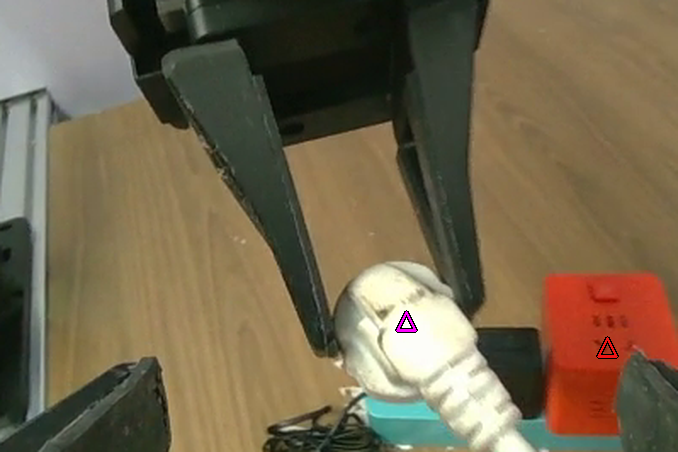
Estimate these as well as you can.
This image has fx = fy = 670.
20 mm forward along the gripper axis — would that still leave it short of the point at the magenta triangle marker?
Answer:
Yes.
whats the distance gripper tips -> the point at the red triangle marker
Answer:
The separation between the fingertips and the point at the red triangle marker measures 244 mm.
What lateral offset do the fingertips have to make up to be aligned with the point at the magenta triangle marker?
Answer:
The off-center distance of the point at the magenta triangle marker from the gripper centerline is 4 mm to the right.
